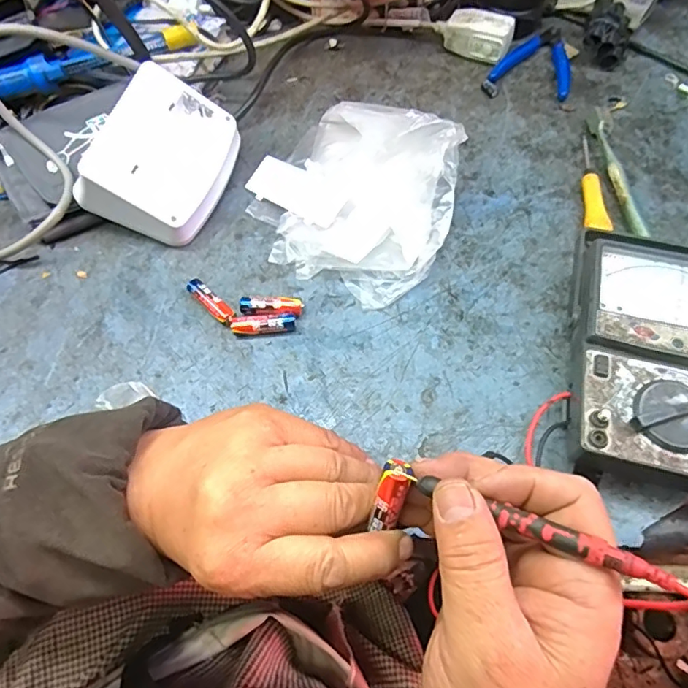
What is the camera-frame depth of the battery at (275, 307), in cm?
40.9
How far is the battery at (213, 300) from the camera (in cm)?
41.3
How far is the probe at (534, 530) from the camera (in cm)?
21.1
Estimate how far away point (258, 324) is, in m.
0.397
